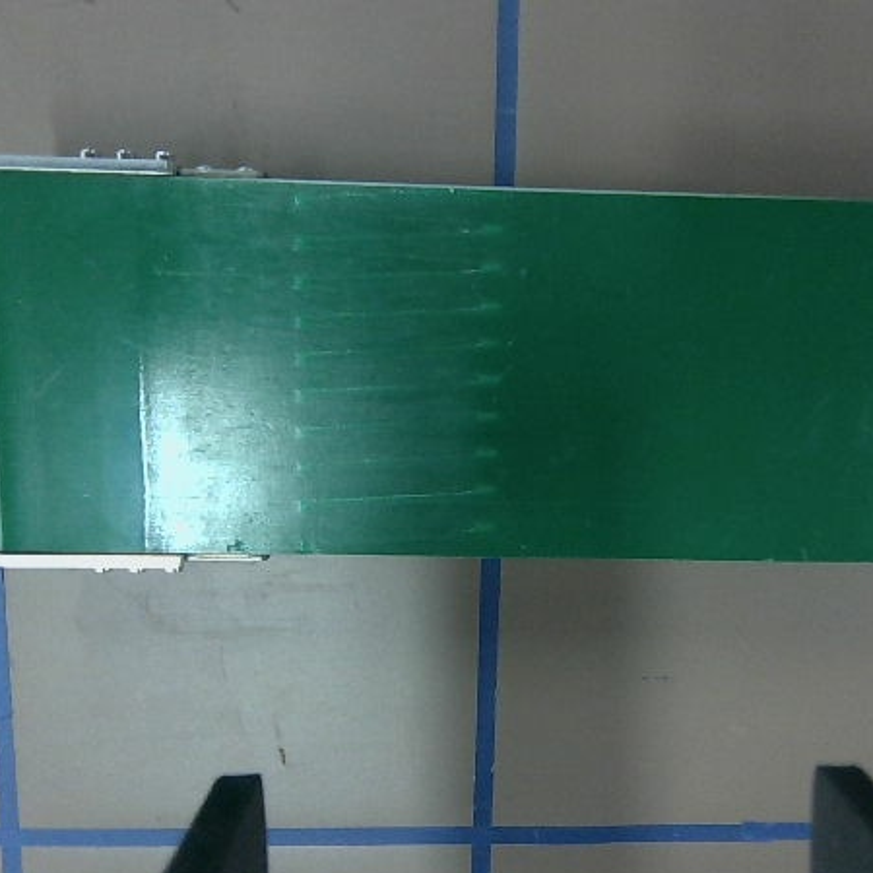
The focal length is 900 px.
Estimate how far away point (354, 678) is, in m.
0.45
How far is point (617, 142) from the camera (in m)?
0.42
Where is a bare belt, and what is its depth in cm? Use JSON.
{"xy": [515, 371], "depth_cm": 36.8}
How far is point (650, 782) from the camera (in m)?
0.47
